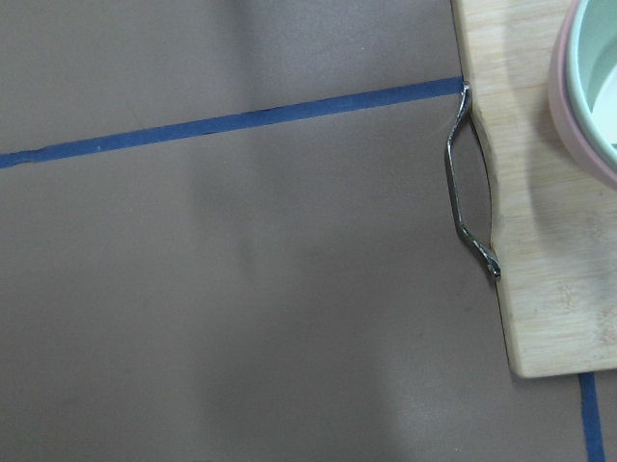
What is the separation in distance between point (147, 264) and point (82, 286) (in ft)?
0.163

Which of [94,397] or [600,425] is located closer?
[600,425]

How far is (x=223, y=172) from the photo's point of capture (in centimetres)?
29.3

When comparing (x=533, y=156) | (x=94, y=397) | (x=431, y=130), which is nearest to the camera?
(x=533, y=156)

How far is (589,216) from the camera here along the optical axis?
25.3 centimetres

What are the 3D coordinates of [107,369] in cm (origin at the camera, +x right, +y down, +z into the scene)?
(-13.7, 9.5, 30.2)

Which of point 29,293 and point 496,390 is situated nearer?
point 496,390

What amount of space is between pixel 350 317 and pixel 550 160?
15.0 cm

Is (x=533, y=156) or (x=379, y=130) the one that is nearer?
(x=533, y=156)

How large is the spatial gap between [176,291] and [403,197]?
0.160 m

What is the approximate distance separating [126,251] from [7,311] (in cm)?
9.8

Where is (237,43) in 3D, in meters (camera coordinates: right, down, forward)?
(-0.047, -0.122, 0.292)

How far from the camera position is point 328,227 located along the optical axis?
0.286 m

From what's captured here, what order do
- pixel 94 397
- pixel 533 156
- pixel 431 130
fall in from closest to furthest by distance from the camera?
pixel 533 156 → pixel 431 130 → pixel 94 397

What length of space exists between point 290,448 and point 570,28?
0.279 m

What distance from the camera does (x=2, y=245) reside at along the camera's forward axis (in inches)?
12.24

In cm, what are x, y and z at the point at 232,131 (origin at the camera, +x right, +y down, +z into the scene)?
(-5.0, -6.4, 29.2)

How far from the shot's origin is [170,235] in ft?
0.975

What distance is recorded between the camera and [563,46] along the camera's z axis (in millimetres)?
202

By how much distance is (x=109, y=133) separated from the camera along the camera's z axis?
0.301 metres

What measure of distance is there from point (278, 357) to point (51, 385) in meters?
0.161

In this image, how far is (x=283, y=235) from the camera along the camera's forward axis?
0.948 feet

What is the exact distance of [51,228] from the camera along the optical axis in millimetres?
307
